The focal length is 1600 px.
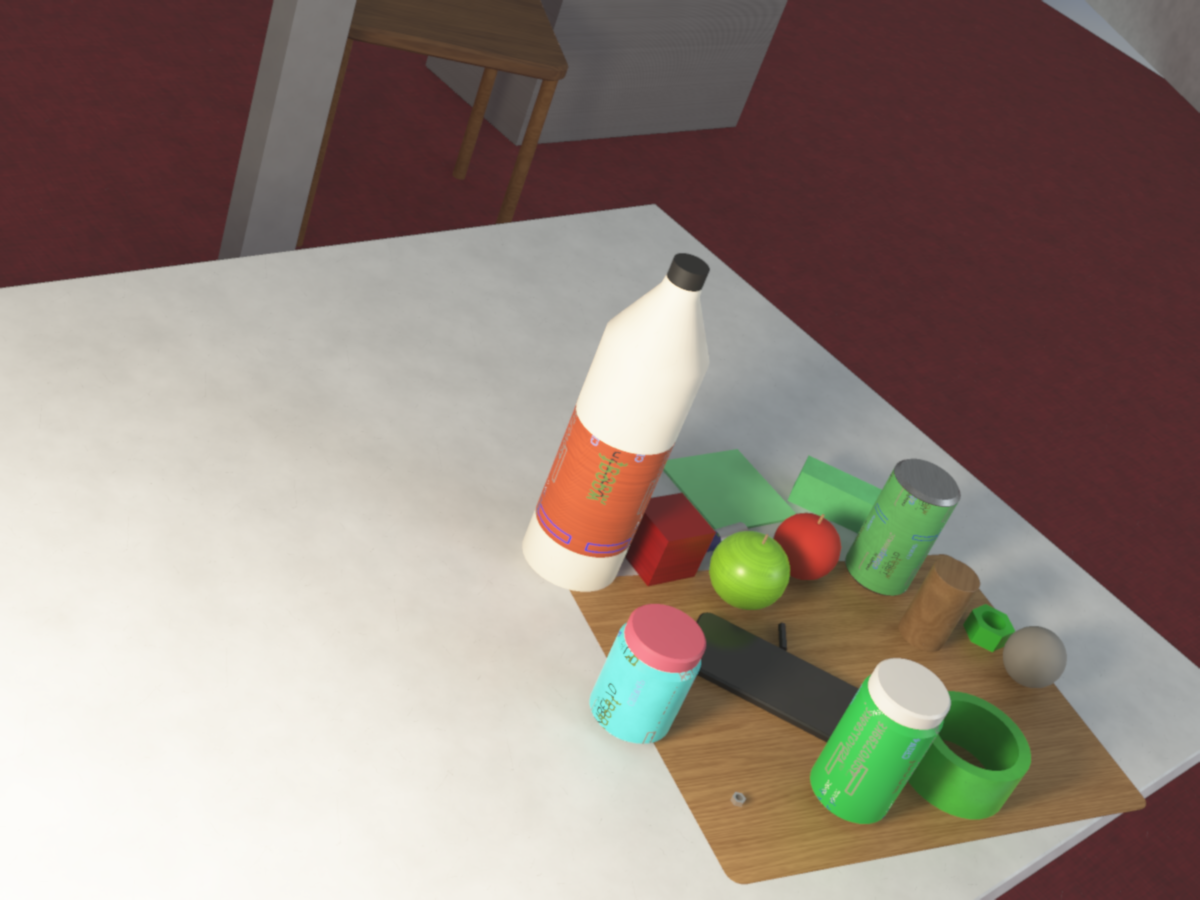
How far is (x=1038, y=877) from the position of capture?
7.639 feet

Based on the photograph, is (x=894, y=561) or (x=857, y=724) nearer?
(x=857, y=724)

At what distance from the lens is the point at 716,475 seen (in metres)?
1.582

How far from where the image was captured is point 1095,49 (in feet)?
18.912

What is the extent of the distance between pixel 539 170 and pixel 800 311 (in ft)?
2.192

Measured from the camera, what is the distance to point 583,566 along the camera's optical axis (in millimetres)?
1365

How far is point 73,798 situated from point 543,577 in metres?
0.458

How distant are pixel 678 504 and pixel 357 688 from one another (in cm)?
36.2

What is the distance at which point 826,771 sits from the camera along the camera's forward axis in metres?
1.259

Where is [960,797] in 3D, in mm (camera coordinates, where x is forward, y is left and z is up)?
(1301, -292, -282)

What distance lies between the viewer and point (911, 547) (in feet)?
4.853

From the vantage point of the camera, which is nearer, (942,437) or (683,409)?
(683,409)

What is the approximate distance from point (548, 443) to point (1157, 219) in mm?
3546

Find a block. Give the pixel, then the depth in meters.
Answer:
[833,494], 1.574 meters

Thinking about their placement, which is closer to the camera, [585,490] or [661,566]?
[585,490]

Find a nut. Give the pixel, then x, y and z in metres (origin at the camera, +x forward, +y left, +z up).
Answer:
(988,627), at (1.498, -0.363, -0.166)

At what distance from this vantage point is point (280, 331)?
1543 mm

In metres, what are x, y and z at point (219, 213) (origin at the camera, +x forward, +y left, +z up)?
(3.025, 0.717, 0.446)

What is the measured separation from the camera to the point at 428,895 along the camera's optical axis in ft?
3.559
